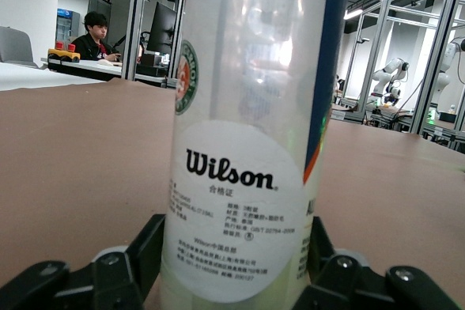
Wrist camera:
(1) What vertical offset, in the gripper frame, lies between the can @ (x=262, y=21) and the gripper's approach axis?
Solution: 103 mm up.
(2) what sideways move puts the gripper in line with the can?
Solution: 13 mm to the right.
